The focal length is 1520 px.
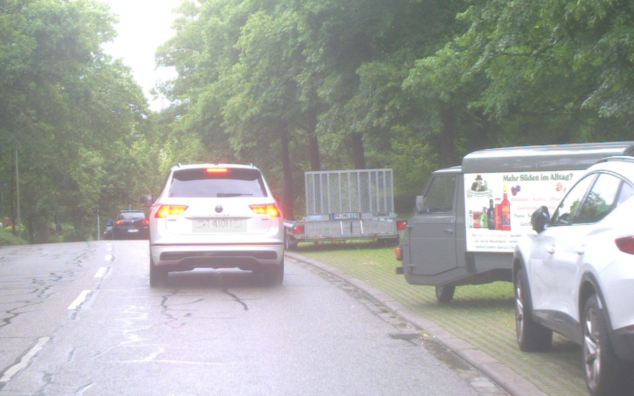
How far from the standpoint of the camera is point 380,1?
4154cm

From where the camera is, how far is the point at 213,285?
65.3ft

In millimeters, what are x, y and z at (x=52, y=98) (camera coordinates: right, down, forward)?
(-11916, -4460, 68119)

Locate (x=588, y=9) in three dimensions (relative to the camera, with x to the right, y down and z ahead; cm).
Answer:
(332, -230, 1858)

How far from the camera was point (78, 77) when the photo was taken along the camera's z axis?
65402 mm

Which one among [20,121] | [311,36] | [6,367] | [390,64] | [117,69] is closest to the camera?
[6,367]

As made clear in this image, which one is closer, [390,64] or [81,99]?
[390,64]

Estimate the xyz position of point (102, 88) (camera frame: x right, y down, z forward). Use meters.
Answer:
(-9.60, -4.85, 67.76)

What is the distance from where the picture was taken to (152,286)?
20.2 metres

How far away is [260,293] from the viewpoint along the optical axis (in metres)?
19.0

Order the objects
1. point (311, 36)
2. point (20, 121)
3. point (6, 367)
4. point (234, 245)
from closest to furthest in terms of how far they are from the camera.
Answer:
point (6, 367) < point (234, 245) < point (311, 36) < point (20, 121)

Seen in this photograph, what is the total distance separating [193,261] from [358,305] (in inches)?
113

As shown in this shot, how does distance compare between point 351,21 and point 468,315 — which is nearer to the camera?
point 468,315

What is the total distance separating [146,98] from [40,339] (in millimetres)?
59588

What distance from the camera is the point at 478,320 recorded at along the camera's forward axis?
587 inches

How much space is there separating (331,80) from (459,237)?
3161 cm

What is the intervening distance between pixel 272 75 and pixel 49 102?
810 inches

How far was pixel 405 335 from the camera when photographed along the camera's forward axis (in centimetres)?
1417

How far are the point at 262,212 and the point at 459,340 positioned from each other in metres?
6.48

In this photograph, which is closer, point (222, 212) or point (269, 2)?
point (222, 212)

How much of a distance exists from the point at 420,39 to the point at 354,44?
230 centimetres

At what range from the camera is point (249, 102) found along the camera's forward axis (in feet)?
162

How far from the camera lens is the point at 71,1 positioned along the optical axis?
6721 cm
